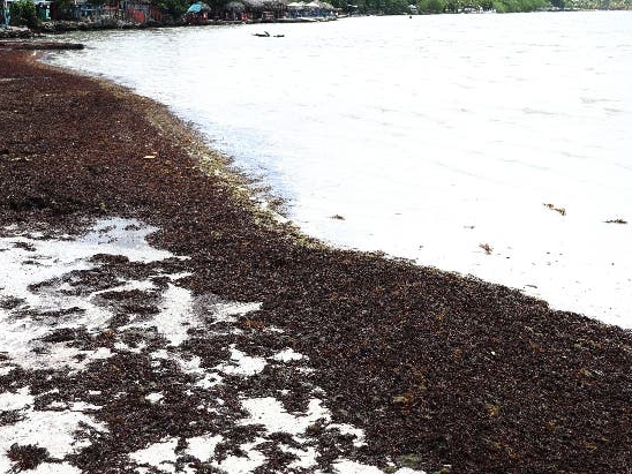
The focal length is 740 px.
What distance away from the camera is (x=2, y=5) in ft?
195

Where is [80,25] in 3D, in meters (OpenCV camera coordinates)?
(-24.79, -22.15, 74.52)

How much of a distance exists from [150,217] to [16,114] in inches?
342

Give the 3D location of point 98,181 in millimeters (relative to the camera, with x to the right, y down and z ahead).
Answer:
(-2982, -756, 9906)

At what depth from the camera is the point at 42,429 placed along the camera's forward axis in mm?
4050

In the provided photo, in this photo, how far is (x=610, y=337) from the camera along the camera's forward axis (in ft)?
18.9

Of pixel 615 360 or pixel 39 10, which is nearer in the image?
pixel 615 360

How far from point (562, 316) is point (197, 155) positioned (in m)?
8.05

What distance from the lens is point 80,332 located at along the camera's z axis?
5295mm

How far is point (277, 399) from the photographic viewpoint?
454 cm

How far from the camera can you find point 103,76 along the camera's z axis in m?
27.7

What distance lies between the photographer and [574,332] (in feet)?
19.0

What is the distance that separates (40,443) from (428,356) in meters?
2.54

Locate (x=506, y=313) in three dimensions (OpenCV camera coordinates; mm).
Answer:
(1487, 585, 6079)

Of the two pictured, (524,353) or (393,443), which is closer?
(393,443)

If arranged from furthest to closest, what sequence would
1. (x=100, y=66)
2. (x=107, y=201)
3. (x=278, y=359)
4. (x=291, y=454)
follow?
(x=100, y=66) → (x=107, y=201) → (x=278, y=359) → (x=291, y=454)

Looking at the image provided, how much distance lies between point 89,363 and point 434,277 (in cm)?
329

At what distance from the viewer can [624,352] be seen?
217 inches

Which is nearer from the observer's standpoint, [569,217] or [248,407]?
[248,407]

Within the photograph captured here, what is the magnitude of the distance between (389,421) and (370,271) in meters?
2.66

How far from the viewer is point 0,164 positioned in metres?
10.4

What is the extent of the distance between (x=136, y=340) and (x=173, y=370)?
55 cm

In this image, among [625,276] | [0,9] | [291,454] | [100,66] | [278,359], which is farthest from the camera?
[0,9]
